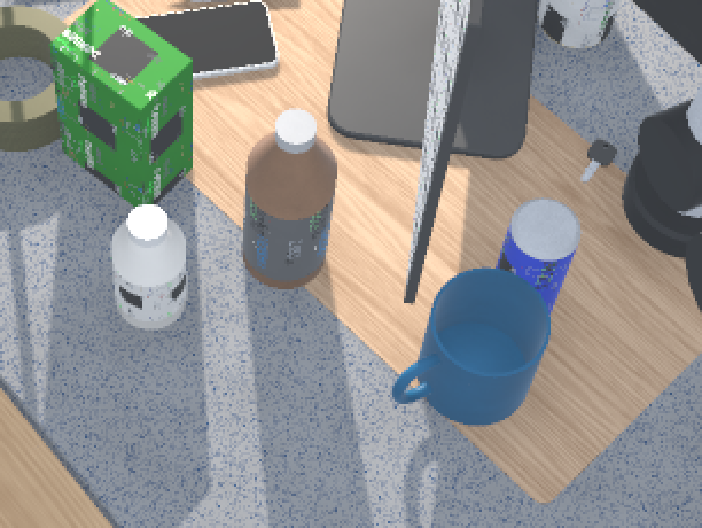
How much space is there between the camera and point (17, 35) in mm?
1526

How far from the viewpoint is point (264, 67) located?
156.3cm

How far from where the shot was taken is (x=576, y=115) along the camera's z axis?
1570 millimetres

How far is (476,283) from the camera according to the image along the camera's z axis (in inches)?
55.24

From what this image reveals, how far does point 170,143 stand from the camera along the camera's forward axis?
4.726ft

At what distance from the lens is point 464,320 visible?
4.793 feet

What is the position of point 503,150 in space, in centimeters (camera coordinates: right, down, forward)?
(12.8, -9.6, 153.6)

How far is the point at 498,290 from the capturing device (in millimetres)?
1411

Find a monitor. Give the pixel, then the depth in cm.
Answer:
[409, 3], 159.8 cm

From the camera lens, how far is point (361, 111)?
154.3cm

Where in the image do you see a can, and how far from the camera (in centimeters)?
(540, 246), 135.4 centimeters
